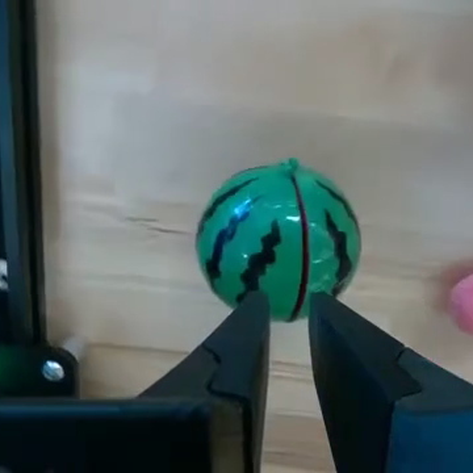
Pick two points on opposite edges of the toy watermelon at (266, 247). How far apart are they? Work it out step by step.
Physical span ~ 5.7 cm
Edge pixels: (211, 286), (343, 195)
Span in the image = sqrt((343 - 211)**2 + (286 - 195)**2) = 160 px
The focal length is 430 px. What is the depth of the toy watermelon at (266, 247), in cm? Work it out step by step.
Depth = focal length * physical span / span in the image = 430 * 5.7 / 160 = 15.3 cm
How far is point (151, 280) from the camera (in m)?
0.209
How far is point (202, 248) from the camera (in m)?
0.154
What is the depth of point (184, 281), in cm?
20.8
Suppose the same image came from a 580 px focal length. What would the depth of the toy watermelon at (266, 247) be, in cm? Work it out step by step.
Depth = focal length * physical span / span in the image = 580 * 5.7 / 160 = 20.7 cm
